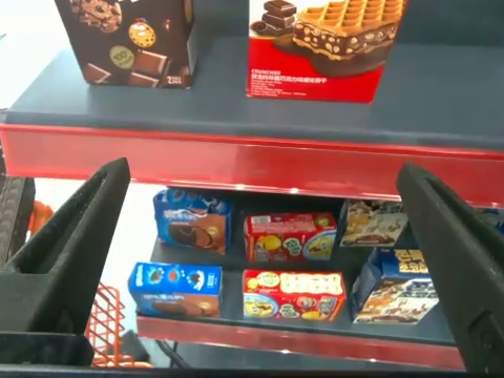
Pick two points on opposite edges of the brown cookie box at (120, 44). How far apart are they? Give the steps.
True size ≈ 8.7 cm
Opposite edges: (71, 44), (187, 44)
Apparent size = 187 − 71 = 116 px
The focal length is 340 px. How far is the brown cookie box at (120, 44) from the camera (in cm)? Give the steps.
Depth = focal length × true size ÷ apparent size = 340 × 8.7 ÷ 116 = 25.5 cm
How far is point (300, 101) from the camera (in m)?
0.26
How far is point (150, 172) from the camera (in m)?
0.26
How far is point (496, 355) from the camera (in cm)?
7.6
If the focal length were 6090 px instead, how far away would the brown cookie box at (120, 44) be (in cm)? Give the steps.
Depth = focal length × true size ÷ apparent size = 6090 × 8.7 ÷ 116 = 456.7 cm
